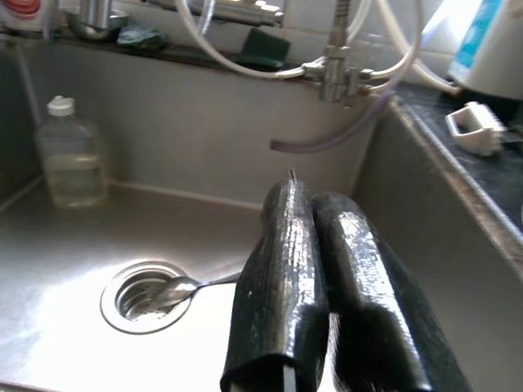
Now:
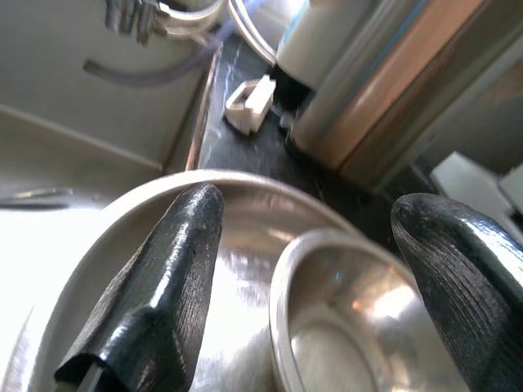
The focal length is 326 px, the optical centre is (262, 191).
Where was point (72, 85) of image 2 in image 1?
[259, 165]
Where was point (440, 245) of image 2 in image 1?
on the gripper
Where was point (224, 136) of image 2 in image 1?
[474, 161]
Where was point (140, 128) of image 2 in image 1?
[318, 190]
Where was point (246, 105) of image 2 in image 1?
[482, 128]
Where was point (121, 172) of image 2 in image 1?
hidden
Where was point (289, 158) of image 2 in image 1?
out of view
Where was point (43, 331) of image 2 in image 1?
out of view
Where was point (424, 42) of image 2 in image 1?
out of view
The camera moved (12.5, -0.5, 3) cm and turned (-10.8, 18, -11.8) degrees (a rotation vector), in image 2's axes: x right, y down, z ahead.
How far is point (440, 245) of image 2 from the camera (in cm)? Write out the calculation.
Match in image 1: it moves with the camera, so can't triangulate
Depth ≈ 7.5 cm
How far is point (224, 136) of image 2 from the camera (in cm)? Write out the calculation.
Match in image 1: (474, 161)
Lens distortion: small
With the camera's turn undone = (474, 161) rotated by (10.8, -18, 11.8) degrees = (360, 136)
Parallax in x = 360 - 224 = 136 px
Pixels from centre = 360 - 262 = 98 px
Depth = (focal length × move right - pixels from centre × move ahead) / parallax = (326 × 12.5 - 98 × 3) / 136 = (4075 - 294) / 136 = 3781 / 136 = 27.8 cm
